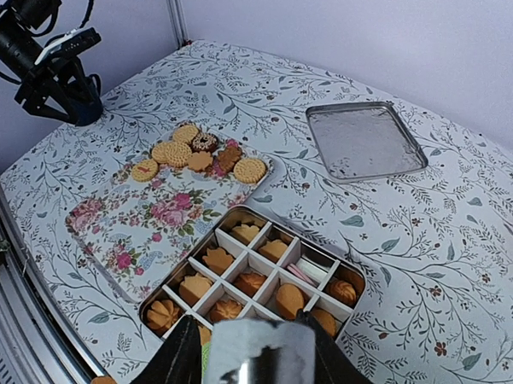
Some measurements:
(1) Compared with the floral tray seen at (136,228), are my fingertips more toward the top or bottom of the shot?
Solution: bottom
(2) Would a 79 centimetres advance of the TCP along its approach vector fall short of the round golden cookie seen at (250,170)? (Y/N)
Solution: N
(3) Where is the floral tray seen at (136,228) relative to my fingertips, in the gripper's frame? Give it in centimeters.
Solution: left by 15.4, down by 14.8, forward by 26.7
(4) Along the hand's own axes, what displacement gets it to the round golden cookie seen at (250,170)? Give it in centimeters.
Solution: right by 1.2, down by 8.8, forward by 33.7
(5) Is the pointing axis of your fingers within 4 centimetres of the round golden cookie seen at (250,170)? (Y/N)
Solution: N
